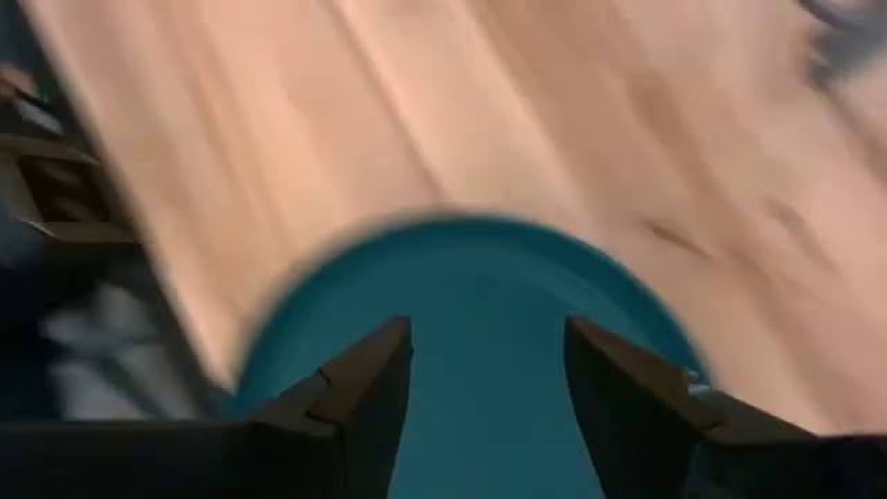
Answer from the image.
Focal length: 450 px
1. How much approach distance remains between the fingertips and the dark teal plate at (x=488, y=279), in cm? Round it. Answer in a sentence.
The approach depth from the fingertips to the dark teal plate at (x=488, y=279) is about 8 cm.
